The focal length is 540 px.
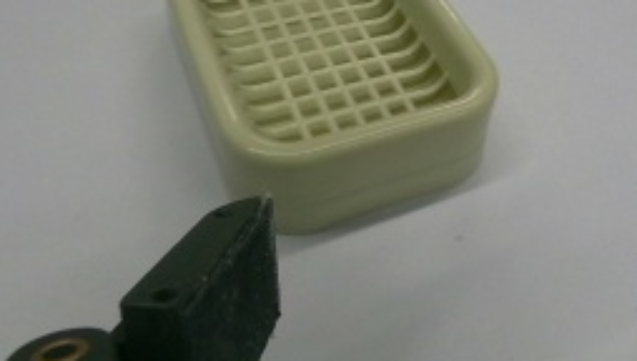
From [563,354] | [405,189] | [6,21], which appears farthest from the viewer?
[6,21]

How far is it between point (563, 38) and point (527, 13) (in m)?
0.020

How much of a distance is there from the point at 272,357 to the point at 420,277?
0.046 m

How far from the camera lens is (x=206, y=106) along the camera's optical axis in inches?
6.23

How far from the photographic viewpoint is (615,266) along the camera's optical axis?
0.153 m

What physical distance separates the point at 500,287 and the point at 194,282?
0.105 m

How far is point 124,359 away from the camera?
0.230ft

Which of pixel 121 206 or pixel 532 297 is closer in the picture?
pixel 532 297

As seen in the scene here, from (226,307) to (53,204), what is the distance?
11.5cm

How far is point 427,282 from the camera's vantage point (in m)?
0.153

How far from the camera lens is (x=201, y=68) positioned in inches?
6.39

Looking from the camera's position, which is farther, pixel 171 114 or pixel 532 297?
pixel 171 114

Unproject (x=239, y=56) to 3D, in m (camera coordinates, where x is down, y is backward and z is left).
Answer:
(-0.041, -0.188, 0.025)

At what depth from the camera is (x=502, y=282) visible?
0.152m

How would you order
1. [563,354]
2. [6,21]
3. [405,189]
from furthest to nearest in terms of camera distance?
[6,21], [405,189], [563,354]

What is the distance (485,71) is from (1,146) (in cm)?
15.3

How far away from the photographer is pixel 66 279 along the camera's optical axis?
0.518 ft

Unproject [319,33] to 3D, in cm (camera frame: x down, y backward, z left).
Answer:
(-5.1, -19.4, -0.1)

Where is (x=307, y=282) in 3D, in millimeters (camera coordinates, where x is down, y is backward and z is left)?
(29, -155, 3)

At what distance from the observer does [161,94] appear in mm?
200

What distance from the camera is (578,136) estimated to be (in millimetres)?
185

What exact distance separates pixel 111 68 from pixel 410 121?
11.7 cm
